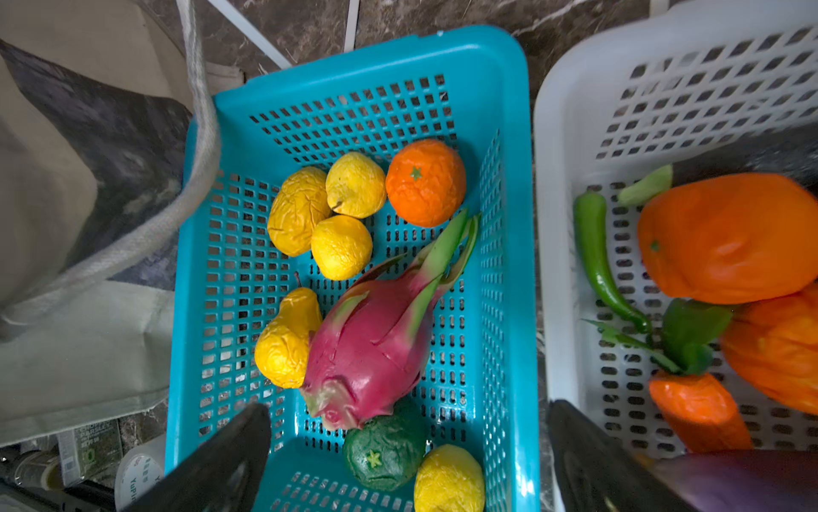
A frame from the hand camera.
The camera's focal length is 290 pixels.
I need the white basket at (688, 80) at the orange round fruit at (427, 171). Do I move it left or right in the picture? Answer: Left.
If the robot picked up the dragon fruit at (367, 359), would it need to carry it left or right to reach the white basket at (688, 80)? Answer: Right.
The white basket at (688, 80) won't move. To reach it, does the dragon fruit at (367, 359) go up or down in the image? Answer: Up.
As the frame is displayed, does the orange round fruit at (427, 171) sit down or up from the dragon fruit at (367, 359)? Answer: Up.
